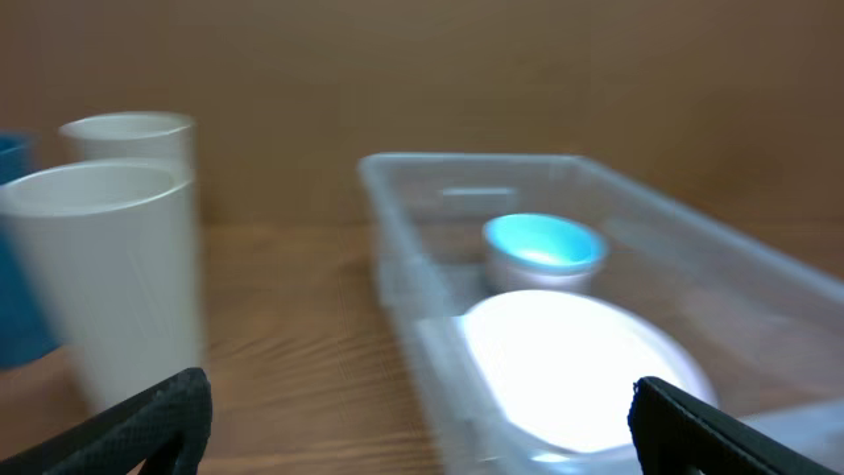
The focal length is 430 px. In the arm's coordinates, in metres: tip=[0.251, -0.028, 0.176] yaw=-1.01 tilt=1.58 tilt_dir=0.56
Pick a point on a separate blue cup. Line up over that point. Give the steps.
Separate blue cup: at (28, 342)
Where the gripper would land: below the picture
Error right in the picture ≈ -0.292 m
Error up in the picture ≈ 0.192 m
Picture right, in the arm's axes = (cos(yaw), sin(yaw)) = (cos(-1.01), sin(-1.01)) = (0.532, -0.847)
Picture up, in the arm's axes = (-sin(yaw), cos(yaw)) = (0.847, 0.532)
Move = error right × picture right + error up × picture up = -0.292 × (0.532, -0.847) + 0.192 × (0.847, 0.532) = (0.007, 0.349) m
New position = tip + move = (0.251, -0.028) + (0.007, 0.349) = (0.258, 0.321) m
Distance to move = √(0.007² + 0.349²) = 0.349 m
Lined up before the move (within 0.02 m)? 0.349 ≥ 0.02, so no
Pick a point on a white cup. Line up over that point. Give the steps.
White cup: at (98, 215)
Where the gripper would land: below the picture
Error right in the picture ≈ -0.162 m
Error up in the picture ≈ 0.128 m
Picture right, in the arm's axes = (cos(yaw), sin(yaw)) = (cos(-1.01), sin(-1.01)) = (0.532, -0.847)
Picture up, in the arm's axes = (-sin(yaw), cos(yaw)) = (0.847, 0.532)
Move = error right × picture right + error up × picture up = -0.162 × (0.532, -0.847) + 0.128 × (0.847, 0.532) = (0.022, 0.205) m
New position = tip + move = (0.251, -0.028) + (0.022, 0.205) = (0.273, 0.177) m
Distance to move = √(0.022² + 0.205²) = 0.206 m
Lined up before the move (within 0.02 m)? 0.206 ≥ 0.02, so no
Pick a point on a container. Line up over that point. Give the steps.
Container: at (748, 308)
Where the gripper would land: below the picture
Error right in the picture ≈ 0.268 m
Error up in the picture ≈ 0.207 m
Picture right, in the arm's axes = (cos(yaw), sin(yaw)) = (cos(-1.01), sin(-1.01)) = (0.532, -0.847)
Picture up, in the arm's axes = (-sin(yaw), cos(yaw)) = (0.847, 0.532)
Move = error right × picture right + error up × picture up = 0.268 × (0.532, -0.847) + 0.207 × (0.847, 0.532) = (0.318, -0.117) m
New position = tip + move = (0.251, -0.028) + (0.318, -0.117) = (0.569, -0.145) m
Distance to move = √(0.318² + (-0.117)²) = 0.339 m
Lined up before the move (within 0.02 m)? 0.339 ≥ 0.02, so no
